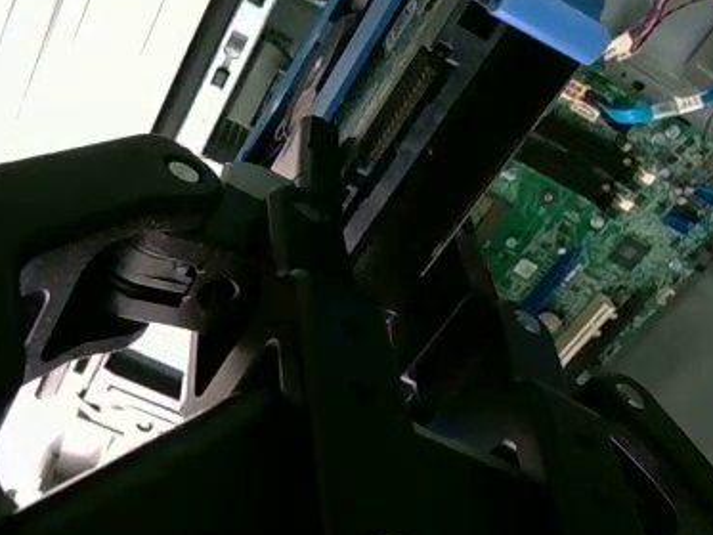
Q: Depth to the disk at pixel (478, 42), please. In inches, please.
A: That's 4.8in.
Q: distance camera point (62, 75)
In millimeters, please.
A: 460mm.
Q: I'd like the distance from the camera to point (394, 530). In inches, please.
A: Somewhere near 2.8in.
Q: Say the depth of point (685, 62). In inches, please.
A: Close to 17.9in.
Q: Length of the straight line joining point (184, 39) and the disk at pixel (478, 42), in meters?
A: Roughly 0.364m.
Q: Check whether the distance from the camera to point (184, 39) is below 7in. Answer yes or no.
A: no
